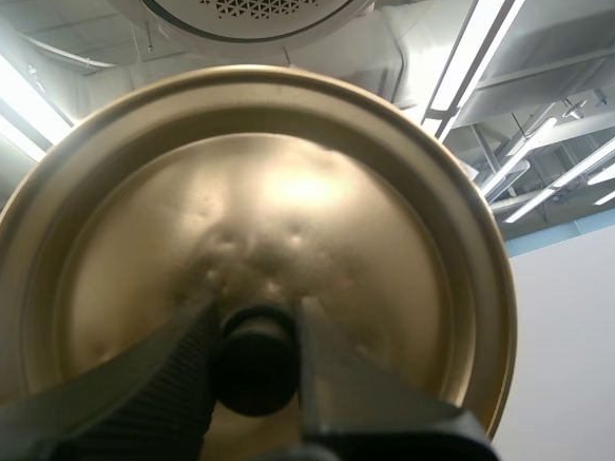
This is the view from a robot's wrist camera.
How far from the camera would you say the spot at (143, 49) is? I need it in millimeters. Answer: Roughly 2440 millimeters
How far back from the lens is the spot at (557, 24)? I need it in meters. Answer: Roughly 2.138 meters
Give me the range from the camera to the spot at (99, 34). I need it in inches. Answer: Roughly 90.2 inches
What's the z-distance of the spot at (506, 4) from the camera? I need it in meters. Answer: Roughly 1.560 meters
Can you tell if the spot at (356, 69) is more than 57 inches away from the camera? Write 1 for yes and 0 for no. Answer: 1
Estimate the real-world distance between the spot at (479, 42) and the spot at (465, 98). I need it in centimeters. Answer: Roughly 46.3 centimeters
